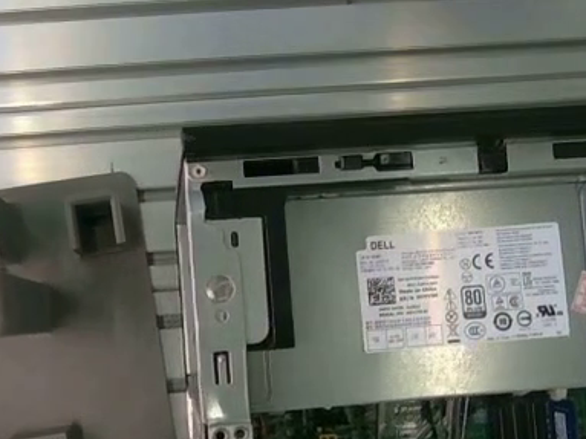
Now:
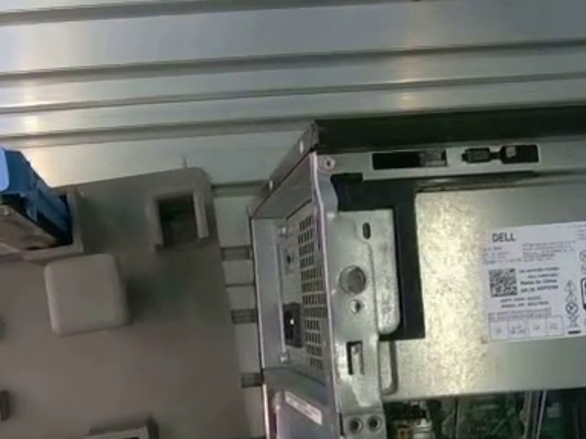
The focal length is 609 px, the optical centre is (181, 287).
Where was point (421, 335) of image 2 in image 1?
[292, 345]
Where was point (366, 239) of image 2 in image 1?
[234, 248]
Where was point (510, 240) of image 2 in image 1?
[389, 248]
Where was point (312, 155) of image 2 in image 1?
[184, 163]
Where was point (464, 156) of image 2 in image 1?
[337, 164]
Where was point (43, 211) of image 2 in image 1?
out of view
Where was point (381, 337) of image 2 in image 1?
[250, 346]
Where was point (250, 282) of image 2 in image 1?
[177, 287]
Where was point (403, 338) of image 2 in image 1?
[274, 348]
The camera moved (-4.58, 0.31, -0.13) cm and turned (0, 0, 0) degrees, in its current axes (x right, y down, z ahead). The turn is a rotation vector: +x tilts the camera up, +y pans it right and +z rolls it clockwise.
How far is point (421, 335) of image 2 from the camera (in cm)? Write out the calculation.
Same point in image 1: (292, 345)
Lens distortion: small
Corrected for the turn = (292, 345) rotated by (0, 0, 0) degrees = (292, 345)
Parallax in x = 292 − 421 = -129 px
Pixels from centre = 292 − 181 = 111 px
Depth = (focal length × move right − pixels from centre × move ahead) ÷ parallax = (609 × (-4.58) − 111 × (-0.13)) ÷ (-129) = (-2789.22 − (-14.43)) ÷ (-129) = -2774.79 ÷ (-129) = 21.5 cm
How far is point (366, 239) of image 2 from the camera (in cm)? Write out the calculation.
Same point in image 1: (234, 248)
Lens distortion: small
Corrected for the turn = (234, 248) rotated by (0, 0, 0) degrees = (234, 248)
Parallax in x = 234 − 366 = -132 px
Pixels from centre = 234 − 181 = 53 px
Depth = (focal length × move right − pixels from centre × move ahead) ÷ parallax = (609 × (-4.58) − 53 × (-0.13)) ÷ (-132) = (-2789.22 − (-6.89)) ÷ (-132) = -2782.33 ÷ (-132) = 21.1 cm
